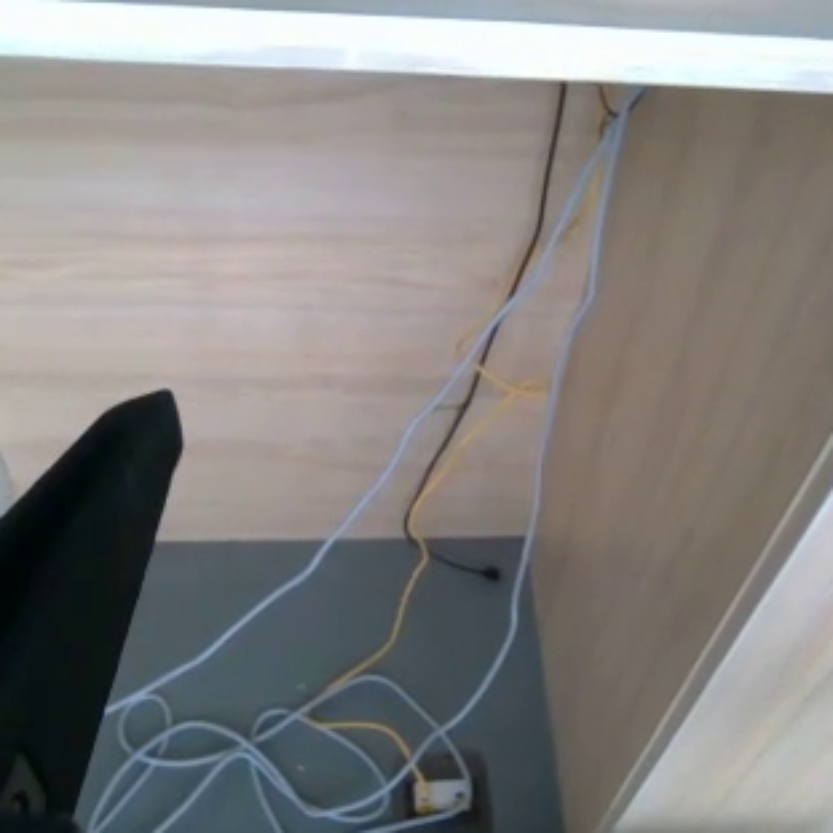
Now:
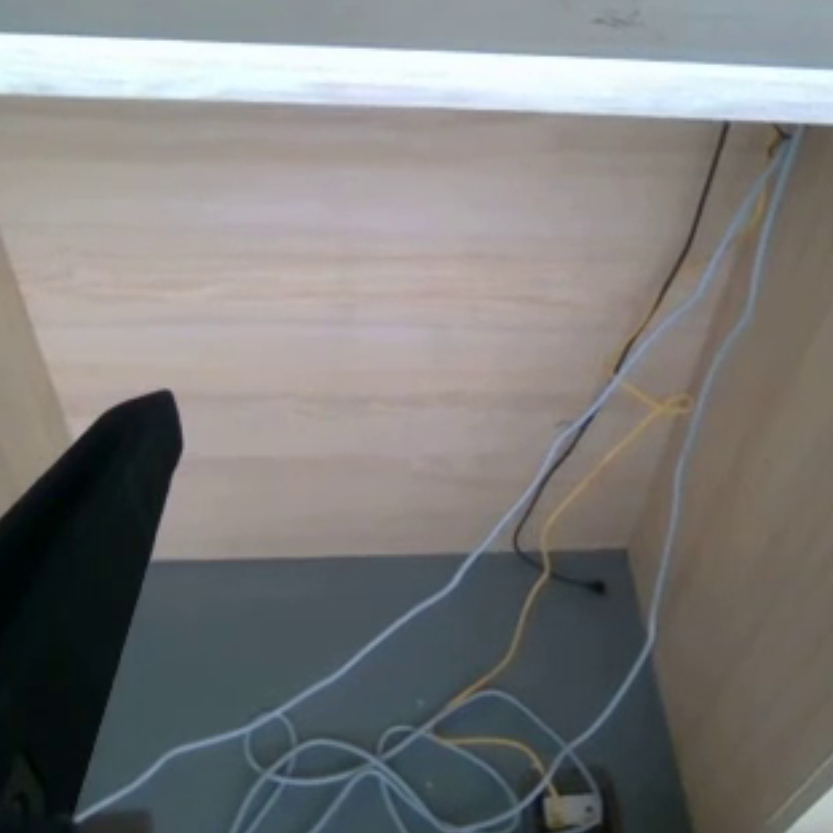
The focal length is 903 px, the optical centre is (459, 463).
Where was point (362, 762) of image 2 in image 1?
[234, 744]
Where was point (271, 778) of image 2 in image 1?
[141, 759]
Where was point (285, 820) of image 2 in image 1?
[151, 801]
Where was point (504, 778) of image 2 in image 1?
[376, 762]
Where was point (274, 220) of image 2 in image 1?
[118, 199]
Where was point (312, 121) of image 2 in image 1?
[143, 99]
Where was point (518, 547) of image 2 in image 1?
[408, 533]
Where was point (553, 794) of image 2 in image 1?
[419, 778]
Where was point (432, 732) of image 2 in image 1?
[307, 716]
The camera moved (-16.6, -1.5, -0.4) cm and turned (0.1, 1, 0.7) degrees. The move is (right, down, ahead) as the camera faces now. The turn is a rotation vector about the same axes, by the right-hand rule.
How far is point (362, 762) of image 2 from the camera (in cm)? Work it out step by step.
In image 1: (234, 744)
Lens distortion: small
Without the rotation = (234, 744) rotated by (-0.1, -1, -0.7) degrees = (221, 750)
Parallax in x = 221 − 362 = -141 px
Pixels from centre = 221 − 459 = -238 px
Depth = (focal length × move right − pixels from centre × move ahead) / parallax = (903 × (-16.6) − (-238) × (-0.4)) / (-141) = (-14989.8 − 95.2) / (-141) = -15085 / (-141) = 107.0 cm
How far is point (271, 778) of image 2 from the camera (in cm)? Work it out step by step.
In image 1: (141, 759)
Lens distortion: small
Without the rotation = (141, 759) rotated by (-0.1, -1, -0.7) degrees = (127, 767)
Parallax in x = 127 − 271 = -144 px
Pixels from centre = 127 − 459 = -332 px
Depth = (focal length × move right − pixels from centre × move ahead) / parallax = (903 × (-16.6) − (-332) × (-0.4)) / (-144) = (-14989.8 − 132.8) / (-144) = -15122.6 / (-144) = 105.0 cm
